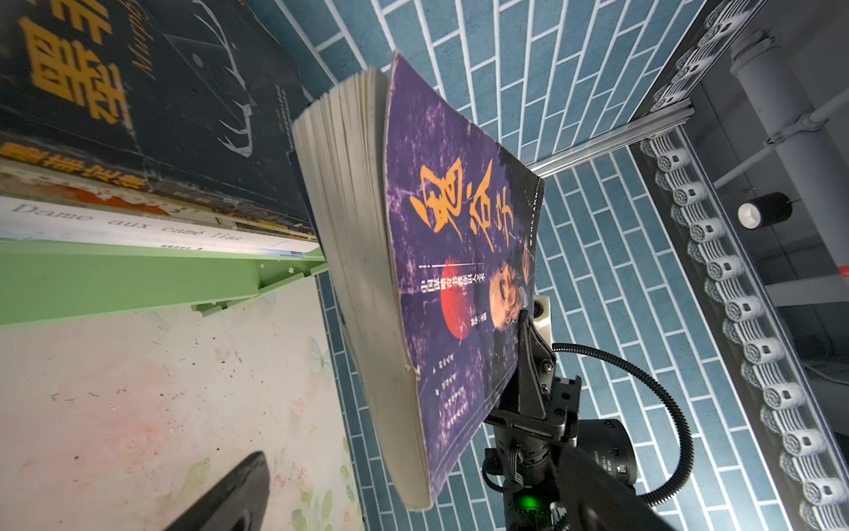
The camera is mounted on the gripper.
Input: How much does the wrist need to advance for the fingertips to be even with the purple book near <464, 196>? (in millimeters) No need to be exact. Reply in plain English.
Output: Along the gripper's pointing direction, the purple book near <464, 196> lies ahead of the fingertips by 88 mm.
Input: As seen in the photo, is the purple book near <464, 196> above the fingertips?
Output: Yes.
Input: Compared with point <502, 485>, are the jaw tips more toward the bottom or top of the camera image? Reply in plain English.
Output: The jaw tips are closer to the top edge than point <502, 485>.
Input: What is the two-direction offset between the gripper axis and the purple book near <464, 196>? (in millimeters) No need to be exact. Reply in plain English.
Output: For the TCP to aim directly at the purple book near <464, 196>, the required in-plane correction is 25 mm to the right and 58 mm up.
